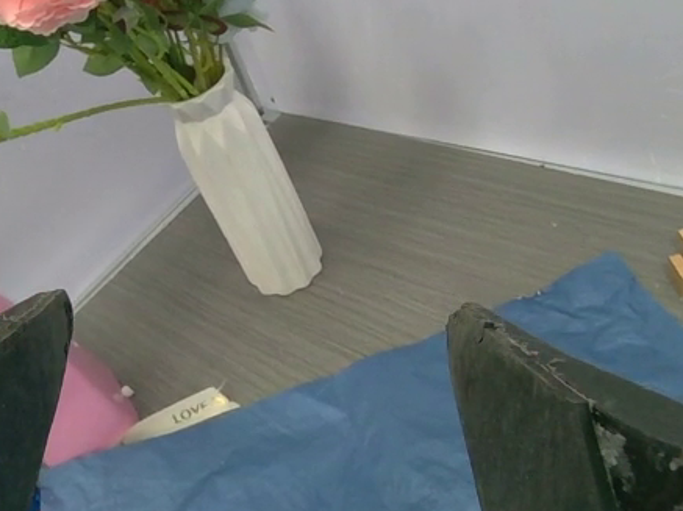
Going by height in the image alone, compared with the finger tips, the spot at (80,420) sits lower.
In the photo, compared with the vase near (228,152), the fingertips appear lower.
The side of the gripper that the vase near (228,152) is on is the left.
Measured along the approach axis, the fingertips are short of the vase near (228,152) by 343 millimeters.
